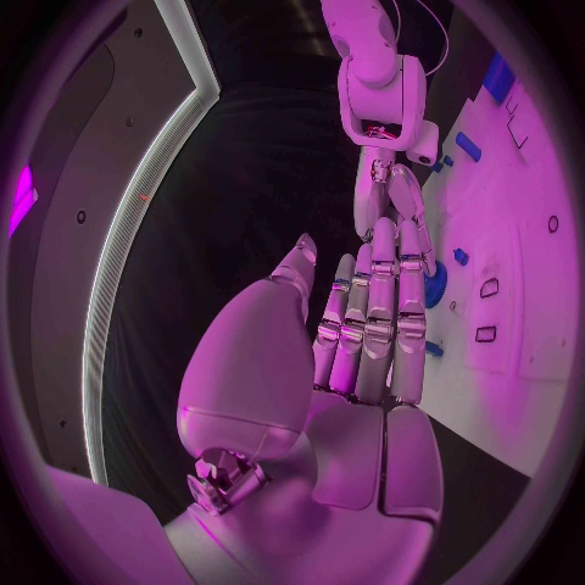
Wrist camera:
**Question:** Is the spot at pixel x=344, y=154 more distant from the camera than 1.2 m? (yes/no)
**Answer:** no

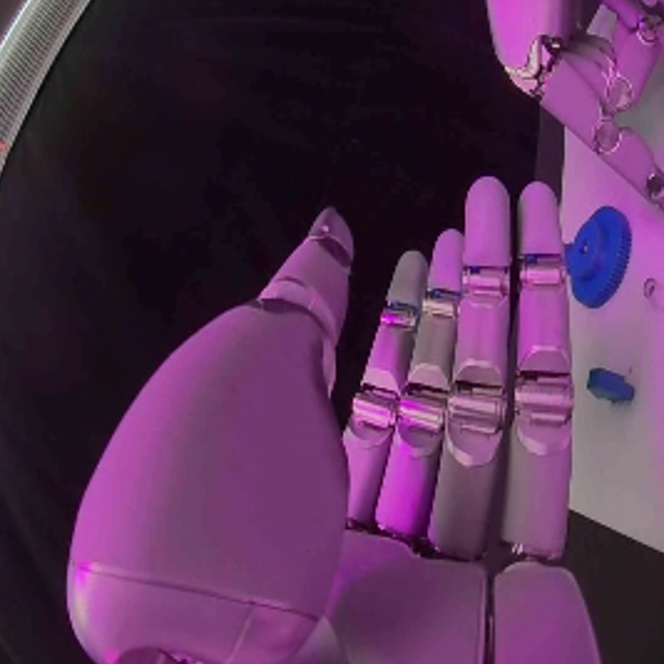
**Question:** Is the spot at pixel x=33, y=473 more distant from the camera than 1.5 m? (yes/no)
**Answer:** no

